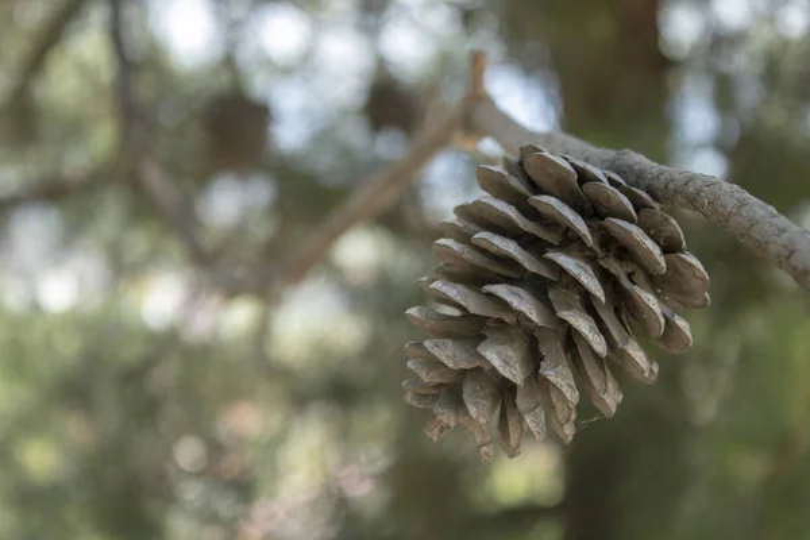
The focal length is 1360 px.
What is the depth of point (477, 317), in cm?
34.2
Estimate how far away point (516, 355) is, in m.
0.331
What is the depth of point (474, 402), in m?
0.329
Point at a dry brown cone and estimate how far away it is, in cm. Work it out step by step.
Position in the image: (547, 300)
Opposite edges: (425, 429), (647, 195)
Size in the image = √((647 - 425)² + (429 - 195)²) = 323 px
Real size ≈ 8.0 cm
Depth = focal length · real size / size in the image = 1360 · 8.0 / 323 = 33.7 cm
